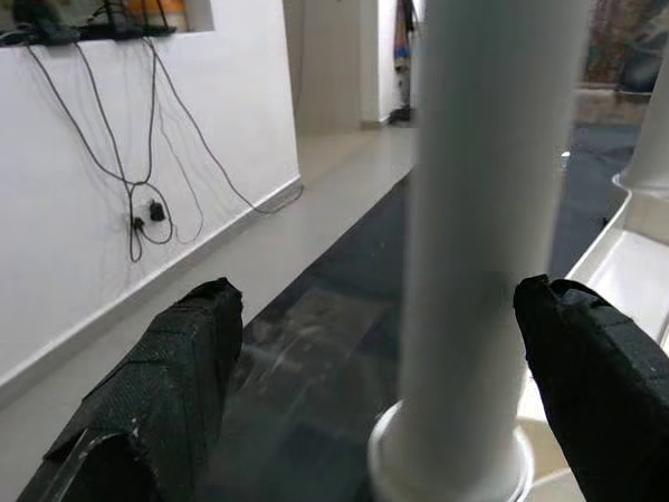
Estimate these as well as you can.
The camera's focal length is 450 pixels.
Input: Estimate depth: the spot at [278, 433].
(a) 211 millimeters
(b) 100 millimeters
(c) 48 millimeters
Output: (a) 211 millimeters
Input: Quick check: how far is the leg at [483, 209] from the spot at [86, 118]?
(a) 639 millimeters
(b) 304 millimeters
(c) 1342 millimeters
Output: (c) 1342 millimeters
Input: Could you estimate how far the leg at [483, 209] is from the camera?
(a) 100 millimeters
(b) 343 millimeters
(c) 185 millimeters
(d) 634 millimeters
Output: (a) 100 millimeters
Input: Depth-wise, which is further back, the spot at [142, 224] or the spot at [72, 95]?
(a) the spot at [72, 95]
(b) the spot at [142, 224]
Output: (b) the spot at [142, 224]
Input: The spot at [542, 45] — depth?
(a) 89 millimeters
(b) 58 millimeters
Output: (a) 89 millimeters
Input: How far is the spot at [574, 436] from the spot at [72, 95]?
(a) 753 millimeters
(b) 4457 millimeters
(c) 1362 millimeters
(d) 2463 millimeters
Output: (c) 1362 millimeters
